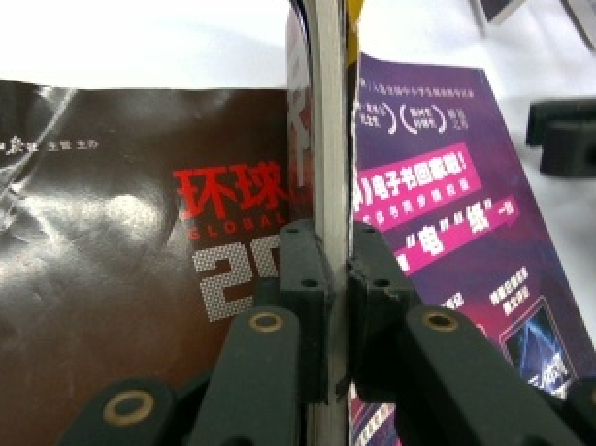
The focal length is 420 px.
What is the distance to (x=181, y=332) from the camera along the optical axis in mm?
123

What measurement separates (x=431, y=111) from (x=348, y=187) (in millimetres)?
128

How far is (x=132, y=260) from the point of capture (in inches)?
4.83

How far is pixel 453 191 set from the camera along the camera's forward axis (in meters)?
0.187

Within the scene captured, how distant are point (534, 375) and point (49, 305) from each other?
0.183 metres

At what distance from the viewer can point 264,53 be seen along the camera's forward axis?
17.4 cm

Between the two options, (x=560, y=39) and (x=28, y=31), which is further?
(x=560, y=39)

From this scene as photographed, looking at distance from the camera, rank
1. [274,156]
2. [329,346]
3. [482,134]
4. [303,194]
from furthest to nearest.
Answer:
1. [482,134]
2. [274,156]
3. [303,194]
4. [329,346]

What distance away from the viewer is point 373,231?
10.5 cm

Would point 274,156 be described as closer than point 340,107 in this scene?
No

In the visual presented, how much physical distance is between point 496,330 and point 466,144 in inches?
3.40

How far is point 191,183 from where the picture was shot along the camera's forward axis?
0.138m

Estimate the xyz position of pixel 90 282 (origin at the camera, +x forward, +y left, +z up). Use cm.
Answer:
(11.6, 5.8, -1.7)

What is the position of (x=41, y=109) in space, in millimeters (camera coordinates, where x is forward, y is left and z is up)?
(122, 75, 33)

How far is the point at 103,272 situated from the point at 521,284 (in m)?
0.171

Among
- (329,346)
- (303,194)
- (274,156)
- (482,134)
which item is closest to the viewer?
(329,346)

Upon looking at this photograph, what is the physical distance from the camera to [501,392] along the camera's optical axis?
0.055 m

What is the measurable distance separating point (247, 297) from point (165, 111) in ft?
0.223

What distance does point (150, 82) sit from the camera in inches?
5.71

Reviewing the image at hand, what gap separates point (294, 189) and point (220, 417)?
0.324 feet

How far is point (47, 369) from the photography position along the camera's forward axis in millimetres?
104

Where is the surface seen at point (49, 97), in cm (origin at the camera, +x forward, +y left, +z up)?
(12.4, 7.4, 3.8)

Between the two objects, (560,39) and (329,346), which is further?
(560,39)
